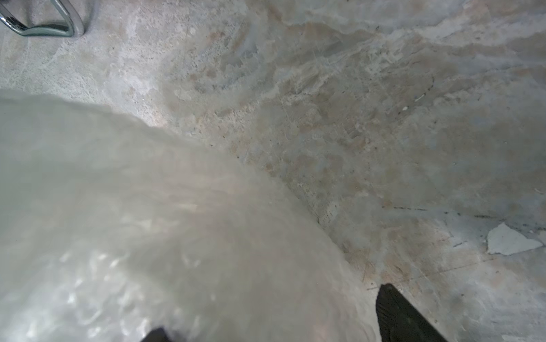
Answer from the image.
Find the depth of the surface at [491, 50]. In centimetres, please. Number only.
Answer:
10.6
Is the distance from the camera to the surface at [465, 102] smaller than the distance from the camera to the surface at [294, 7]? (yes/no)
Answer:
Yes
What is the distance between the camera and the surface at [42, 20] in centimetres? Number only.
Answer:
24.3
